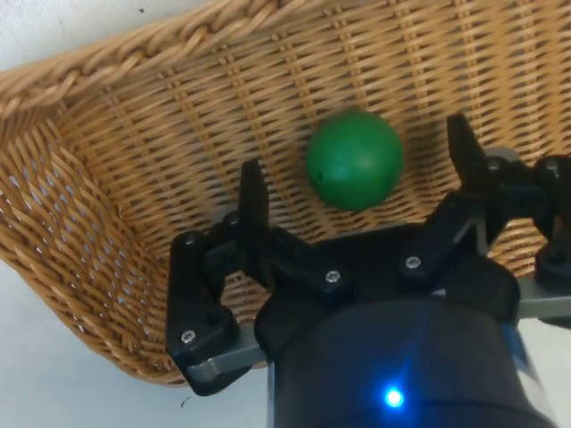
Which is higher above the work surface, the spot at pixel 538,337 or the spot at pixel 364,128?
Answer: spot at pixel 364,128
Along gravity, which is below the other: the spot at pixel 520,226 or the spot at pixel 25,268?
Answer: spot at pixel 520,226
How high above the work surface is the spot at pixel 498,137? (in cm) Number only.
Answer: 0.0
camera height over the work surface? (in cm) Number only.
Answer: 23.7
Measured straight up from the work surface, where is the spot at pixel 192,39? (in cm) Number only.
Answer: 5.8
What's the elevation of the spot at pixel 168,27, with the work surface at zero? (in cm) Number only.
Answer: 5.7
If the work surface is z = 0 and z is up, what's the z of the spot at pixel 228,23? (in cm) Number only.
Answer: 5.5
